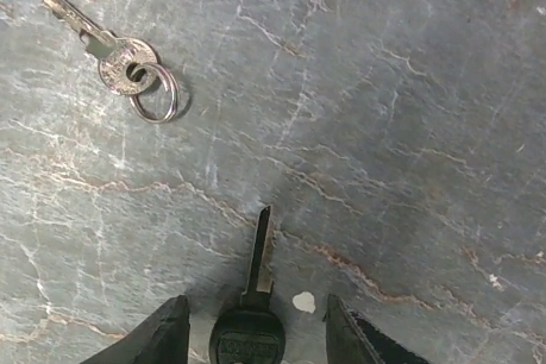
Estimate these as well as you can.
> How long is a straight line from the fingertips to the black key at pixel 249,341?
1.1 cm
